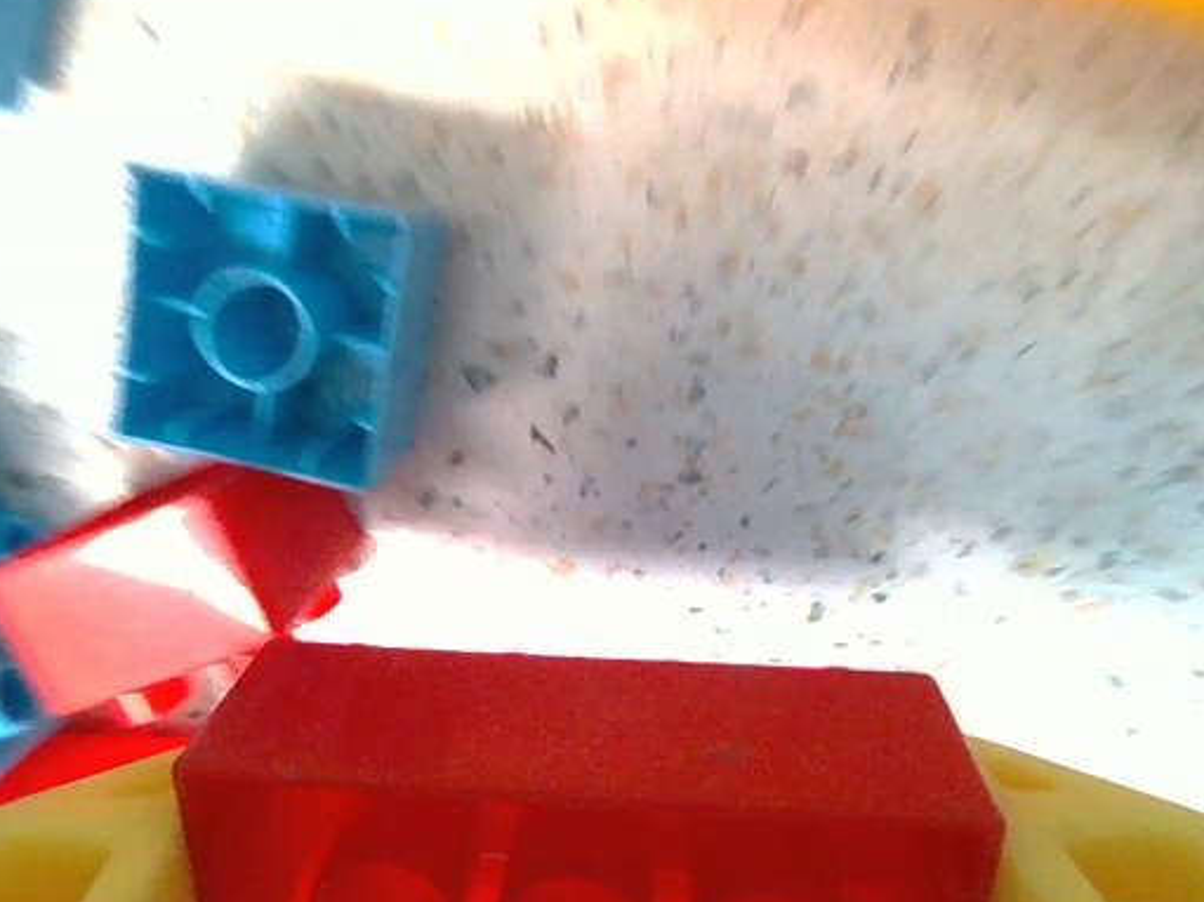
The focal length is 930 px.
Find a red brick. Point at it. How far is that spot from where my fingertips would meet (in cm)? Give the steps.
Where the fingertips would meet: at (582, 787), depth: about 9.3 cm
Red brick: at (590, 813), depth: about 6.6 cm
Ahead = object depth - fingertip depth = 6.6 - 9.3 = -2.7 cm
Right of the fingertips: about 0.0 cm
Down from the fingertips: about -0.8 cm
Distance = sqrt(ahead^2 + right^2 + down^2) = sqrt((-2.7)^2 + 0.0^2 + (-0.8)^2) = 2.8 cm
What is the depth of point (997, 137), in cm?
11.2
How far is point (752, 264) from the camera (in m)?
0.12
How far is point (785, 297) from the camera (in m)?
0.12
